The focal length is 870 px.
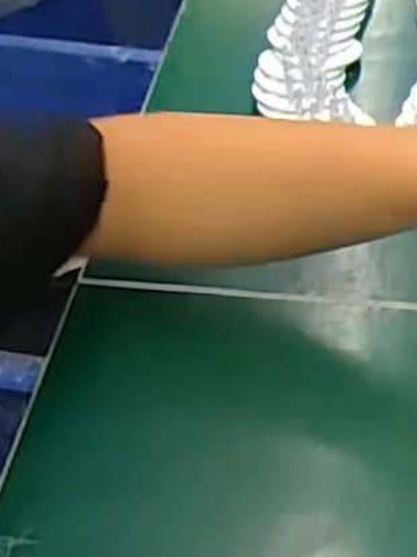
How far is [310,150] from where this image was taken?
39.5 cm

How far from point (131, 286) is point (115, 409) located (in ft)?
0.263

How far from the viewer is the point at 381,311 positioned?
491mm

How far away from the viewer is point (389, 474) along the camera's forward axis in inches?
17.40

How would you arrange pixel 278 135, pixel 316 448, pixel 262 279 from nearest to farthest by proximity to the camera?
pixel 278 135 → pixel 316 448 → pixel 262 279

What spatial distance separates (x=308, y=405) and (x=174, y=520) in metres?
0.089

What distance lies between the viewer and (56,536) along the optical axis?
1.430ft

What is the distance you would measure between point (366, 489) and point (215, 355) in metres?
0.108

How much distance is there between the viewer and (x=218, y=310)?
505 millimetres

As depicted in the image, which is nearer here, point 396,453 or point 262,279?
point 396,453

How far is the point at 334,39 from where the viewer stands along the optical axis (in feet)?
2.025

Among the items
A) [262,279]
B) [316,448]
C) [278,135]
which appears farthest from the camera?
[262,279]

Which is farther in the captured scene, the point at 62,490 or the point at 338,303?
the point at 338,303

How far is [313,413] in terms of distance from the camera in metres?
0.466

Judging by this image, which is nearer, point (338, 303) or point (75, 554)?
point (75, 554)

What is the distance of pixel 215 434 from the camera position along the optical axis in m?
0.463

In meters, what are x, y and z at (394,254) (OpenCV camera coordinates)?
(0.109, -0.014, 0.502)

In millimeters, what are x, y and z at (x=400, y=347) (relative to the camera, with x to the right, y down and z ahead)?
(106, 38, 480)

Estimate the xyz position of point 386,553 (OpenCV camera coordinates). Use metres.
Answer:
(0.085, 0.129, 0.421)

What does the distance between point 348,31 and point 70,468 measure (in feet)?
1.208

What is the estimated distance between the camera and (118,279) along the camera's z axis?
519 mm

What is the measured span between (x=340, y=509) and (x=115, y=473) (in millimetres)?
112
